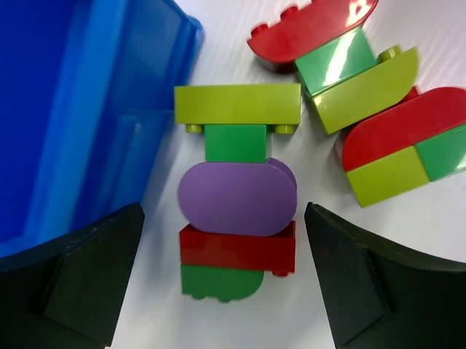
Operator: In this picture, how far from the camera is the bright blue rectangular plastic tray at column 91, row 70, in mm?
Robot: Its depth is about 96 mm.
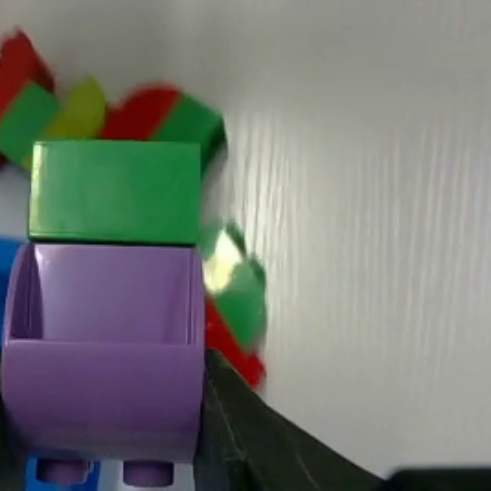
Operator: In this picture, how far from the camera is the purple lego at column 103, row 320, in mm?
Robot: Its depth is about 127 mm.
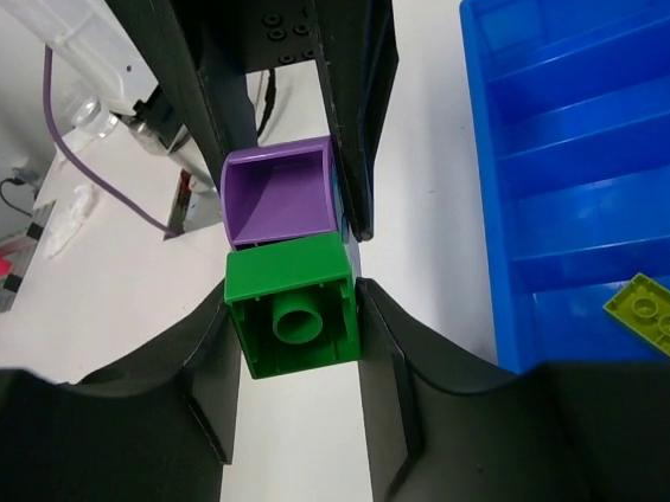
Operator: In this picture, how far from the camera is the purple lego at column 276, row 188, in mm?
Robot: Its depth is about 145 mm.
